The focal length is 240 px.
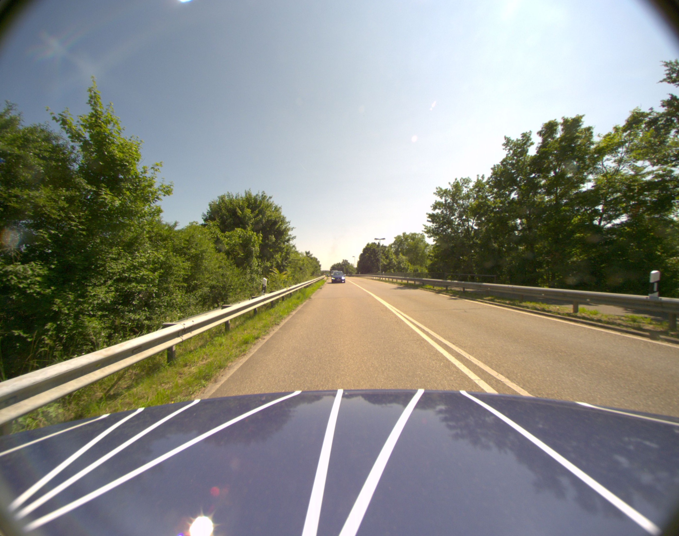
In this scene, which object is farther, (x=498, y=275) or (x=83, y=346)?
(x=498, y=275)

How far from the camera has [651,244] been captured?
32.6 ft

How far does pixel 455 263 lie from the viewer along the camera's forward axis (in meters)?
23.1

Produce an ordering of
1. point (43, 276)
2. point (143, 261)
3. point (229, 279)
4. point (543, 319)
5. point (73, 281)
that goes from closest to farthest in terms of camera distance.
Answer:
point (43, 276), point (73, 281), point (143, 261), point (543, 319), point (229, 279)

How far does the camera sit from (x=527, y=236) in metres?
14.3

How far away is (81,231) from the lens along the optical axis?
164 inches

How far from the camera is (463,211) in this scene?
24685mm

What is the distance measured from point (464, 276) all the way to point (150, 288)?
75.5 feet

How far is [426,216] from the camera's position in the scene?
23.2m

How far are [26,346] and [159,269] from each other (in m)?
2.36

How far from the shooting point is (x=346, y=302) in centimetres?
1279

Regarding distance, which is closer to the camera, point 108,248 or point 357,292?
point 108,248

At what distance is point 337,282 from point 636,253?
24.0m

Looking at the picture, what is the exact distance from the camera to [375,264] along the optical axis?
7650 centimetres

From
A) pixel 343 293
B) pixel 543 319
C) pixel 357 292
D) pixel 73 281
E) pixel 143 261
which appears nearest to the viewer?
pixel 73 281

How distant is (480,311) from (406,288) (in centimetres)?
1134

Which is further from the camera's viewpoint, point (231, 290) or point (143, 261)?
point (231, 290)

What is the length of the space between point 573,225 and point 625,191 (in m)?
3.48

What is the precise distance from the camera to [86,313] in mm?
3949

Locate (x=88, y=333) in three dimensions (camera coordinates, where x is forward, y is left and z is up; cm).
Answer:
(389, 411, -102)

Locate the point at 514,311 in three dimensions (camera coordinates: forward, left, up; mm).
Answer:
(8541, -6206, -1458)

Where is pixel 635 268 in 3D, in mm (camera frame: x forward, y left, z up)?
(11423, -14115, 115)

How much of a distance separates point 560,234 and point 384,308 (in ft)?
38.6
